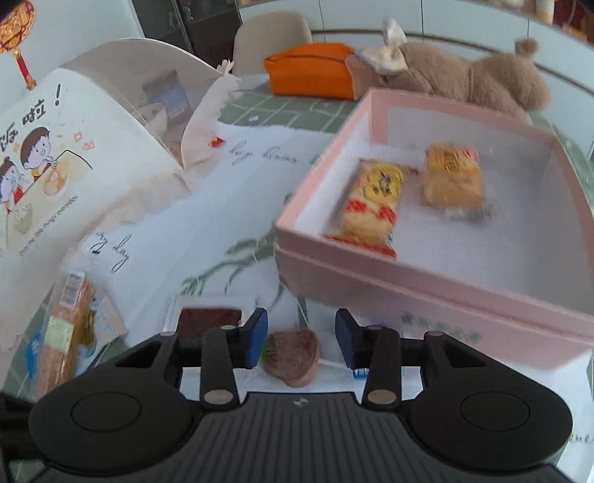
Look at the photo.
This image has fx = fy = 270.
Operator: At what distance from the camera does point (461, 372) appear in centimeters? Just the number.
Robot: 6.0
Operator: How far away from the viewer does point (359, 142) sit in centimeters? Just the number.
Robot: 23.3
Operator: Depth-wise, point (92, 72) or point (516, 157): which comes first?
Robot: point (516, 157)
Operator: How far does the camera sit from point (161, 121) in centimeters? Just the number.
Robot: 33.5
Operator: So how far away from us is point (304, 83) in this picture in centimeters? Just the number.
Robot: 36.5
